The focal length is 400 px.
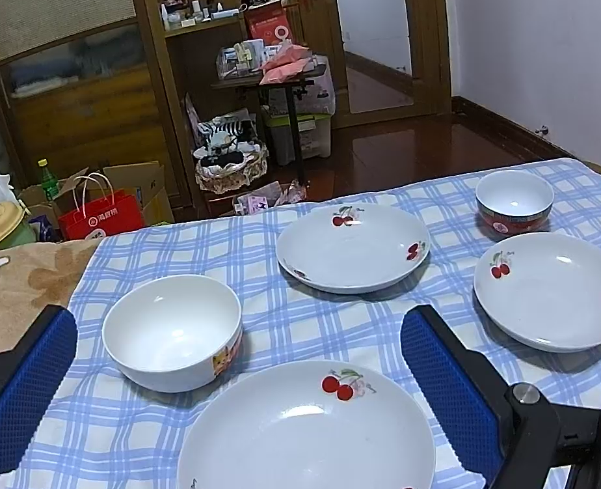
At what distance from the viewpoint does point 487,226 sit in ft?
1.647

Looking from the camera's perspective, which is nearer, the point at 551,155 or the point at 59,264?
the point at 59,264

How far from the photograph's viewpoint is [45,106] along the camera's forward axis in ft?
4.221

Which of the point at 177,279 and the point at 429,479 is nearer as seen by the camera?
the point at 429,479

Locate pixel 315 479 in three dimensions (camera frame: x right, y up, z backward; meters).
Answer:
(0.017, -0.180, -0.271)

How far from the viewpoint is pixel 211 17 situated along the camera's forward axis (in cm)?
128.0

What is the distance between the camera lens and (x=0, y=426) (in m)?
0.059

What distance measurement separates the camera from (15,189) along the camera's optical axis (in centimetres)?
137.6

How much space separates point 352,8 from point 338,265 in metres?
1.881

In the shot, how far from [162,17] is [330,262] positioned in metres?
1.160

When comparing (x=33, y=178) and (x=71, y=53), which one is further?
(x=33, y=178)

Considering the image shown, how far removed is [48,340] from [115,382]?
0.305 metres

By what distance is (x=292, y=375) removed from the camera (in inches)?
13.30

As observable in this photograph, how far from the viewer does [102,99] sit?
4.351 ft

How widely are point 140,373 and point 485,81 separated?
7.073 feet

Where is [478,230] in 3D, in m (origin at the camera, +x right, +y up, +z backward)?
(0.239, 0.012, -0.500)

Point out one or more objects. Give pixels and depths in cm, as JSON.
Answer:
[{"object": "small coloured label", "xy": [226, 357], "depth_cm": 33.5}, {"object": "blue-and-white checked cloth", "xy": [129, 488], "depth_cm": 26.3}]

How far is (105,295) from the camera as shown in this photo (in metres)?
0.466
